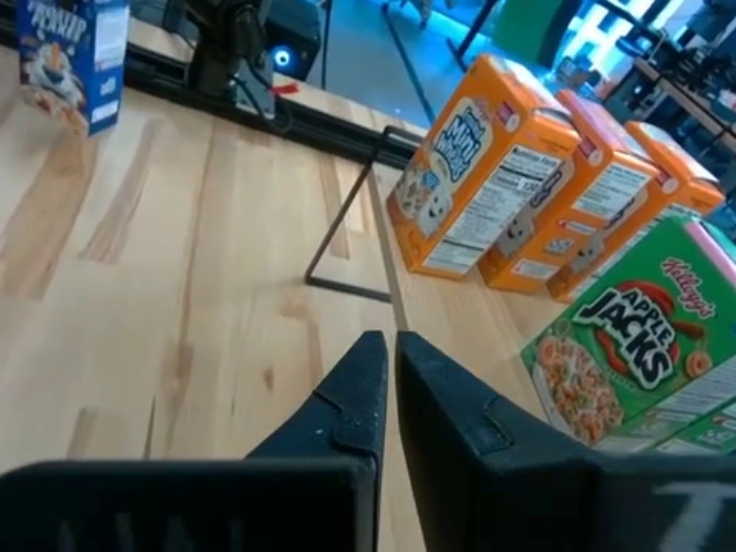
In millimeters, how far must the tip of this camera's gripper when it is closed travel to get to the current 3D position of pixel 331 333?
357

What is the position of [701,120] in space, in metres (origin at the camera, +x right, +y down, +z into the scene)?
(2.047, -0.957, 3.085)

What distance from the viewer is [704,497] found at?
0.04 m

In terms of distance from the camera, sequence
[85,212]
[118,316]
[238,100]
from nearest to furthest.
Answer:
[118,316] → [85,212] → [238,100]

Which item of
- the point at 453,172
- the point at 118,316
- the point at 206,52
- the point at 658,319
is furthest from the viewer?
the point at 206,52

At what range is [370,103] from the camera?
2944 millimetres

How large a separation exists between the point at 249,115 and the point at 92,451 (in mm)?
451

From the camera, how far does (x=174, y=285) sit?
0.42 metres

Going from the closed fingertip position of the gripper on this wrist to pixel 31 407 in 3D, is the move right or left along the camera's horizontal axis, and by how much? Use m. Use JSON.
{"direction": "left", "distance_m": 0.218}

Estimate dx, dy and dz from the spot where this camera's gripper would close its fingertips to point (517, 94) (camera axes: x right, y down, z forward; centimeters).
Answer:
(7.2, -11.4, 15.5)

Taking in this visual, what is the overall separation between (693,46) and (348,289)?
427.4 centimetres

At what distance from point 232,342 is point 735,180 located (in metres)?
3.59

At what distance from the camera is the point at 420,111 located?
321.0 cm

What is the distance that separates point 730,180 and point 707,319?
11.675 ft

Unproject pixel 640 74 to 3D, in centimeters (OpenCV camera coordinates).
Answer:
(198.0, -146.9, 364.5)

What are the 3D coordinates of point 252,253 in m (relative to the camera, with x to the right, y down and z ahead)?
(-0.114, -0.022, 0.485)

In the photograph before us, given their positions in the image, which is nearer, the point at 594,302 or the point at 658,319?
the point at 658,319

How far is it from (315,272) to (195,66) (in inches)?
12.10

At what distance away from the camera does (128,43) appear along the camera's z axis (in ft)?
1.99

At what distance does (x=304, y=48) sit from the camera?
197.9 cm

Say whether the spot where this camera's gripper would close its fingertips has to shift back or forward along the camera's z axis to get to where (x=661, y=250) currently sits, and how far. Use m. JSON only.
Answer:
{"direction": "forward", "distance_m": 0.139}

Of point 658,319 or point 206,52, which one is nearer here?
point 658,319

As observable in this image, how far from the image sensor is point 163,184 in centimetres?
49.3

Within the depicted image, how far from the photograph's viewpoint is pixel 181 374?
0.36 m

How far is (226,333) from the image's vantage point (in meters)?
0.41

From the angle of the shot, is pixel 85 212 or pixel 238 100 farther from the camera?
pixel 238 100

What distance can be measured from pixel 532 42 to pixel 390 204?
489.7 cm
